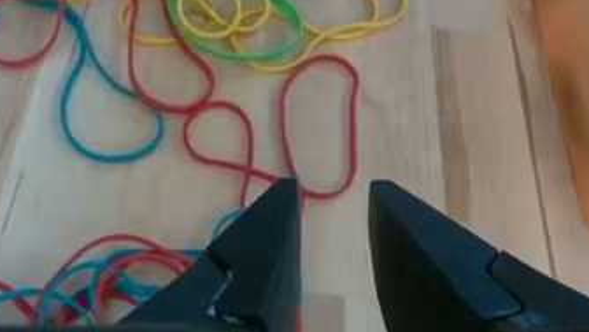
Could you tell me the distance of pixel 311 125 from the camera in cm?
24.9

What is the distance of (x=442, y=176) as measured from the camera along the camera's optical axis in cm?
25.0

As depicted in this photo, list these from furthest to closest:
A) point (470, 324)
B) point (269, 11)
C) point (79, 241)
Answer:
point (269, 11) > point (79, 241) > point (470, 324)

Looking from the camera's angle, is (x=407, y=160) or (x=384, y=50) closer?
(x=407, y=160)

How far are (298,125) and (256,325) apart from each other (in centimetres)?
19.3

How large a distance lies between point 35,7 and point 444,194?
0.650ft

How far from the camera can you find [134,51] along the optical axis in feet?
0.817

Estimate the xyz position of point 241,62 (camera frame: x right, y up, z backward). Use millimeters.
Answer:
(-24, 47, -256)

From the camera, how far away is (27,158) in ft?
0.731

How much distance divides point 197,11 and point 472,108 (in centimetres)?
13.7

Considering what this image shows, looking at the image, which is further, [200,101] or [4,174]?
[200,101]

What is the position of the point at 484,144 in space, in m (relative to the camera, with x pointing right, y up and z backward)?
(0.087, 0.010, -0.260)

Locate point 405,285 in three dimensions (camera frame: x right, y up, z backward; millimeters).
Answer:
(17, -18, -88)

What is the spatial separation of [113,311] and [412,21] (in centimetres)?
19.1

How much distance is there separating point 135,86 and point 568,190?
0.644 ft

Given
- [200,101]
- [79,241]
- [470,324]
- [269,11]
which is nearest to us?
[470,324]

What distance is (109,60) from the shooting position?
0.805ft

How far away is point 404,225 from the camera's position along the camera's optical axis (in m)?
0.088

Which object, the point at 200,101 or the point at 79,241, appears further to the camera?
the point at 200,101

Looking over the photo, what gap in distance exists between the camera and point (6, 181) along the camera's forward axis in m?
0.218

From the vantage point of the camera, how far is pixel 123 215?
0.220 m

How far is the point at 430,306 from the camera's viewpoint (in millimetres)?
79
